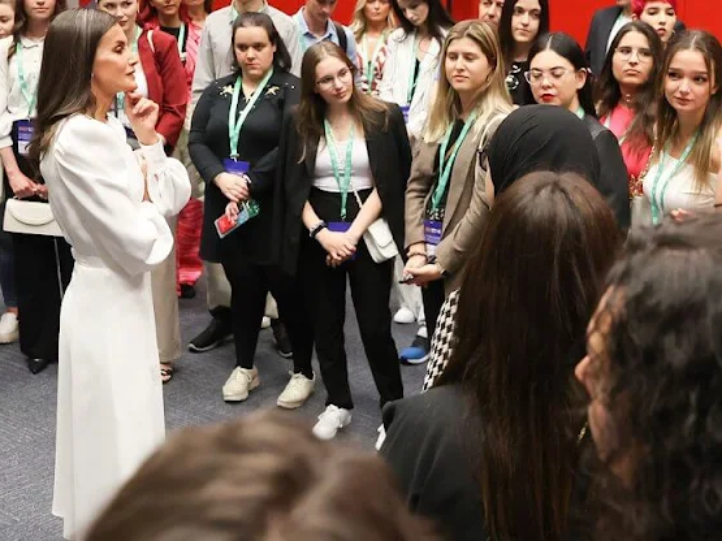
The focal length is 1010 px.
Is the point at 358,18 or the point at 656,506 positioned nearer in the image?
the point at 656,506

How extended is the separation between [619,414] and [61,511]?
2.48 m

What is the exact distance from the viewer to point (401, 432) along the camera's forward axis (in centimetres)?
156

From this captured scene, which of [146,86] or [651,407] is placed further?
[146,86]

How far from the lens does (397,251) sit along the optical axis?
3.83 m

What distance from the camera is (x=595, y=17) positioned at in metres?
5.49

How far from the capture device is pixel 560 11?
22.3 ft

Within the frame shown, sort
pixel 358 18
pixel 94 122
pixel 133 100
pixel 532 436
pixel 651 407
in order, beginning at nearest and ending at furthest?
1. pixel 651 407
2. pixel 532 436
3. pixel 94 122
4. pixel 133 100
5. pixel 358 18

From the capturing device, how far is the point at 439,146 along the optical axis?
11.8 ft

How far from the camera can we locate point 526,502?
1.41m

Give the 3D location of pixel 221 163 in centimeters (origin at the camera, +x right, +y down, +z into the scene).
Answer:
(-58, -45, 422)

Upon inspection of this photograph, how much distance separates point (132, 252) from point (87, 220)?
6.0 inches

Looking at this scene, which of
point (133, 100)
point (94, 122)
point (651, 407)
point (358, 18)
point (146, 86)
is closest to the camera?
point (651, 407)

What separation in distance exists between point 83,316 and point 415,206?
1296 millimetres

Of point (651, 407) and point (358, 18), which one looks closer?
point (651, 407)

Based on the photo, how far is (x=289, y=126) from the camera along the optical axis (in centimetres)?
390

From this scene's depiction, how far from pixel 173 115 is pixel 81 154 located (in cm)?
189

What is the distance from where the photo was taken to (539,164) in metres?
2.69

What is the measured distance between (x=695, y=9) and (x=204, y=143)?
3.56 meters

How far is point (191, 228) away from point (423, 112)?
1.56 m

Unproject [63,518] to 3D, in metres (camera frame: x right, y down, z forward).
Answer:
(-0.98, 0.81, 3.33)

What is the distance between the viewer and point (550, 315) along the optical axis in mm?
1430

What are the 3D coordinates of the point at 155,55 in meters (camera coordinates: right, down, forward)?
(-0.93, -0.97, 4.58)
